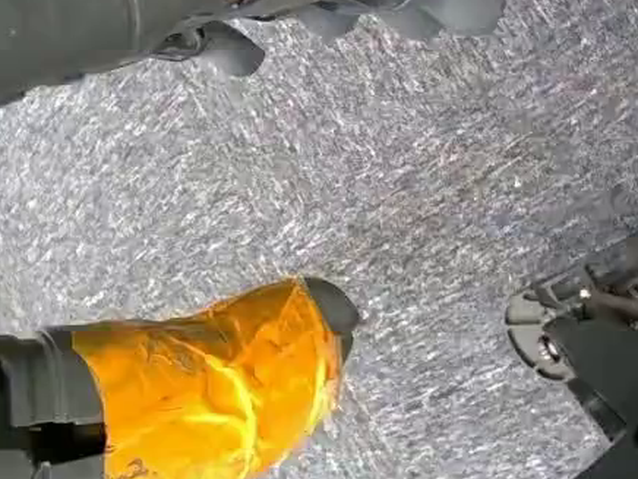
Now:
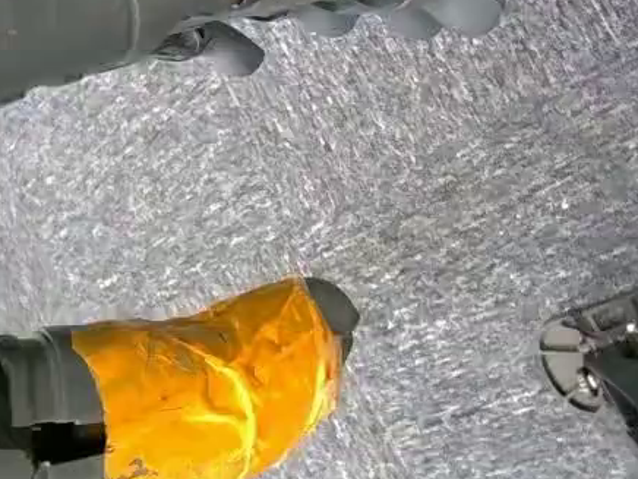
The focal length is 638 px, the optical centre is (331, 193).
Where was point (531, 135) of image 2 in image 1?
[481, 120]
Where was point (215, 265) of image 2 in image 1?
[196, 273]
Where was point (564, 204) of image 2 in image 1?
[516, 183]
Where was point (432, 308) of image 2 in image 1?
[403, 294]
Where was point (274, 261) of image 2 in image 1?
[251, 263]
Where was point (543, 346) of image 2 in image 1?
[509, 321]
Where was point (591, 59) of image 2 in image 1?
[529, 42]
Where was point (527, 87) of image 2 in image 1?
[472, 74]
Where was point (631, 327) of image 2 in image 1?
[584, 293]
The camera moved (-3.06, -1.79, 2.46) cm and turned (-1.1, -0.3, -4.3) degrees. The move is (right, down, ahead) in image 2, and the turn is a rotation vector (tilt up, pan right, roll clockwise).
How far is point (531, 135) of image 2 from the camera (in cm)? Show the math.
Same point in image 1: (481, 120)
Lens distortion: small
With the camera's turn undone = (481, 120) rotated by (1.1, 0.3, 4.3) degrees = (490, 119)
Disparity in x = 490 - 531 = -41 px
Pixels from centre = 490 - 331 = 159 px
Depth = (focal length × move right - pixels from centre × move ahead) / disparity = (638 × (-3.06) - 159 × 2.46) / (-41) = (-1952.28 - 391.14) / (-41) = -2343.42 / (-41) = 57.2 cm
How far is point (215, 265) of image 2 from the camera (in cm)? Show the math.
Same point in image 1: (196, 273)
Lens distortion: small
With the camera's turn undone = (196, 273) rotated by (1.1, 0.3, 4.3) degrees = (195, 250)
Disparity in x = 195 - 215 = -20 px
Pixels from centre = 195 - 331 = -136 px
Depth = (focal length × move right - pixels from centre × move ahead) / disparity = (638 × (-3.06) - (-136) × 2.46) / (-20) = (-1952.28 - (-334.56)) / (-20) = -1617.72 / (-20) = 80.9 cm
